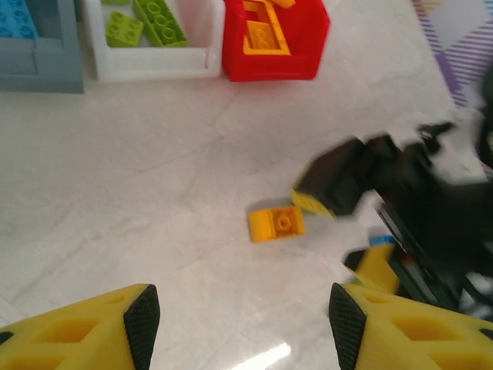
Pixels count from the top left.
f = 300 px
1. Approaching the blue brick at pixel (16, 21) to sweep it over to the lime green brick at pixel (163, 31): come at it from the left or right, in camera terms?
left
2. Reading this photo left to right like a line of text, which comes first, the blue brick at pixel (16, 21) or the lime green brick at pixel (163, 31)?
the blue brick
